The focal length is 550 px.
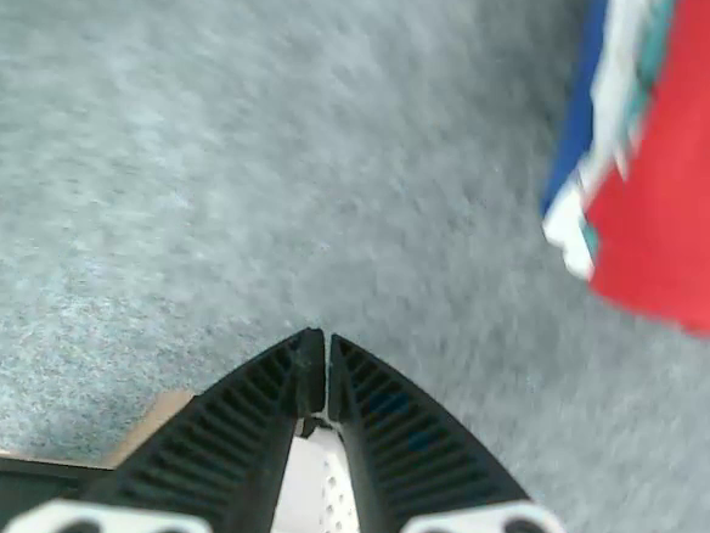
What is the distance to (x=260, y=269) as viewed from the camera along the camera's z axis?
0.22 meters

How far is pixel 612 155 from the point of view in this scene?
0.517ft

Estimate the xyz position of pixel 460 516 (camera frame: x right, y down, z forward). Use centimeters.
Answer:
(1.5, 3.5, 7.8)

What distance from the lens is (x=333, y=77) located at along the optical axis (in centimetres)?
18.7

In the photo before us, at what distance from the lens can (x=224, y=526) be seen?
79mm

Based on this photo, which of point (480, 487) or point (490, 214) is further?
point (490, 214)

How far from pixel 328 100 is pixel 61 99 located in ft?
0.31

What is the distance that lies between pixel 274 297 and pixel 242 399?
4.62 inches

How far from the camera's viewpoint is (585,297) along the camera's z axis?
22.2 cm

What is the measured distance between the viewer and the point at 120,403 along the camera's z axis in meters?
0.25

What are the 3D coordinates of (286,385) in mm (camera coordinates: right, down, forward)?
(-14, 24, 113)

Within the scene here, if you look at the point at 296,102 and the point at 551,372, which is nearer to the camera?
the point at 296,102

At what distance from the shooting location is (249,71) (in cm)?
18.7

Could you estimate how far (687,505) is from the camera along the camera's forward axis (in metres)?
0.27

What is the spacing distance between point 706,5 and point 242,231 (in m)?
0.16

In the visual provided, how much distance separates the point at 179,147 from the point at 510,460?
200 mm

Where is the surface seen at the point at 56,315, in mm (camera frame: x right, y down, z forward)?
(-125, 21, 233)

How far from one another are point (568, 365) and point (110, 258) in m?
0.20

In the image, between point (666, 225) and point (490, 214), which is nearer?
point (666, 225)

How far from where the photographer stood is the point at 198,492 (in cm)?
8.4

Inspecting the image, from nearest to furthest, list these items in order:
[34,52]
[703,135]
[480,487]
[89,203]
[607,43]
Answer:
[480,487], [703,135], [607,43], [34,52], [89,203]

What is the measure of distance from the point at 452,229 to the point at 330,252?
48 mm

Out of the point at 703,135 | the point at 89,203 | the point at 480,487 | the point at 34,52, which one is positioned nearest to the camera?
the point at 480,487
